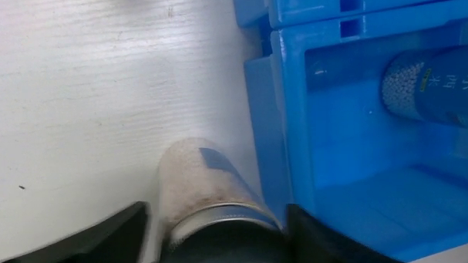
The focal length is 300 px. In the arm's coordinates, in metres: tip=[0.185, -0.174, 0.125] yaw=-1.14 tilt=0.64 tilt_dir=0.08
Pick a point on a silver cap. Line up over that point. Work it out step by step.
Silver cap: at (214, 257)
Spot straight below the gripper: (214, 209)
Error right in the picture ~ -0.007 m
Error up in the picture ~ -0.004 m
Picture right, in the arm's axes = (cos(yaw), sin(yaw)) = (cos(-1.14), sin(-1.14)) = (0.418, -0.909)
Picture up, in the arm's axes = (-sin(yaw), cos(yaw)) = (0.909, 0.418)
Move = error right * picture right + error up * picture up = -0.007 * (0.418, -0.909) + (-0.004) * (0.909, 0.418) = (-0.007, 0.005) m
Target = tip + move = (0.185, -0.174) + (-0.007, 0.005) = (0.178, -0.169) m
Distance to move = sqrt((-0.007)**2 + 0.005**2) = 0.009 m
Lined up to begin with (within 0.02 m)? 0.009 < 0.02, so yes
